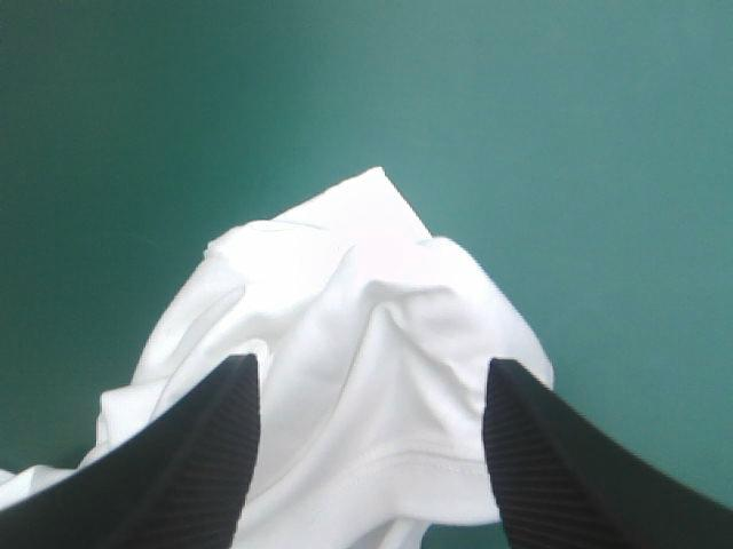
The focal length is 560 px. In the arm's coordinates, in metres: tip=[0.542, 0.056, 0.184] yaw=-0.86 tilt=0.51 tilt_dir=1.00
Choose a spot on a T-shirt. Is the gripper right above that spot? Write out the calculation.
T-shirt: pixel (356, 308)
Going straight down, the gripper lands at: (396, 372)
Error right in the picture ≈ -0.011 m
Error up in the picture ≈ 0.020 m
Picture right, in the arm's axes = (cos(yaw), sin(yaw)) = (cos(-0.86), sin(-0.86)) = (0.652, -0.758)
Picture up, in the arm's axes = (-sin(yaw), cos(yaw)) = (0.758, 0.652)
Move = error right × picture right + error up × picture up = -0.011 × (0.652, -0.758) + 0.020 × (0.758, 0.652) = (0.008, 0.021) m
Goal = tip + move = (0.542, 0.056) + (0.008, 0.021) = (0.550, 0.077) m
Distance to move = √(0.008² + 0.021²) = 0.022 m
Lined up (within 0.02 m)? 0.022 ≥ 0.02, so no
